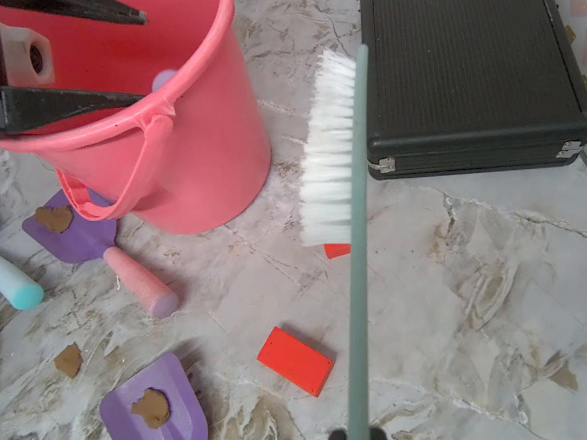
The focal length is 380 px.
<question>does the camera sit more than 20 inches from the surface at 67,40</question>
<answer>No</answer>
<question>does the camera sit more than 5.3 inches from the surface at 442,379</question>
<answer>Yes</answer>
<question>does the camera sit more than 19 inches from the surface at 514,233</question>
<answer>No</answer>
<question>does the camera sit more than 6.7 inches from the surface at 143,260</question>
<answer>Yes</answer>
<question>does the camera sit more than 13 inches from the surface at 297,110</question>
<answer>Yes</answer>
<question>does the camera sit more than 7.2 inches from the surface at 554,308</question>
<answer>Yes</answer>
